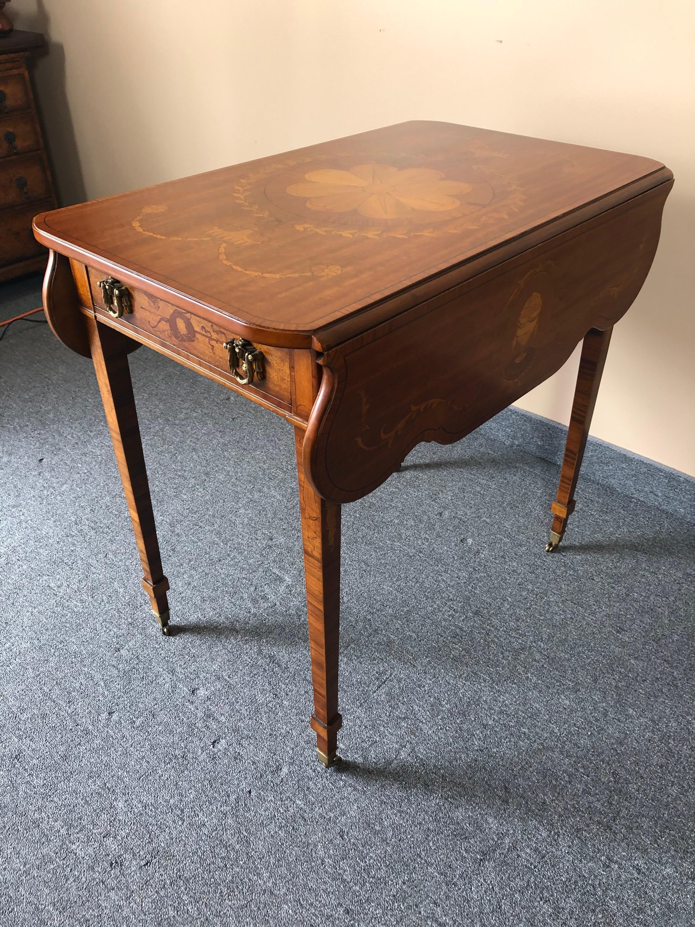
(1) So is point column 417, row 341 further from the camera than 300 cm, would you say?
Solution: No
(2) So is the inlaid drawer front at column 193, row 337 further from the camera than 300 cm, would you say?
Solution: No
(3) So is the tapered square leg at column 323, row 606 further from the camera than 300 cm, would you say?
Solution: No
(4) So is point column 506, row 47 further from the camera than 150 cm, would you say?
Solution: Yes
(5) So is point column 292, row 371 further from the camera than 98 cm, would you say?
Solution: Yes
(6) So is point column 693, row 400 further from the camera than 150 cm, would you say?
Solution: Yes
